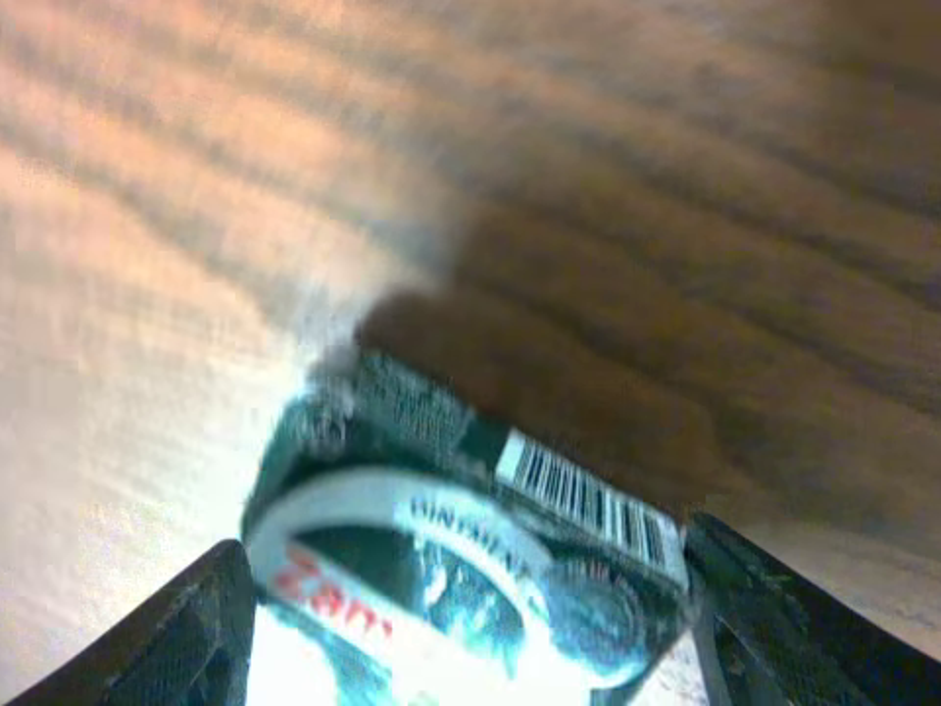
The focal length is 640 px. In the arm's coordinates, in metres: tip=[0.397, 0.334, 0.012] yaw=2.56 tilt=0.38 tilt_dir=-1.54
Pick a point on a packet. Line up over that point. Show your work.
Packet: at (455, 569)
Where the gripper would land: (447, 583)
Error right in the picture ~ 0.004 m
Error up in the picture ~ 0.007 m
Picture right, in the arm's axes = (cos(yaw), sin(yaw)) = (cos(2.56), sin(2.56)) = (-0.836, 0.549)
Picture up, in the arm's axes = (-sin(yaw), cos(yaw)) = (-0.549, -0.836)
Move = error right * picture right + error up * picture up = 0.004 * (-0.836, 0.549) + 0.007 * (-0.549, -0.836) = (-0.007, -0.004) m
Goal = tip + move = (0.397, 0.334) + (-0.007, -0.004) = (0.390, 0.330) m
Distance to move = sqrt((-0.007)**2 + (-0.004)**2) = 0.008 m
Lined up already (within 0.02 m)? 0.008 < 0.02, so yes
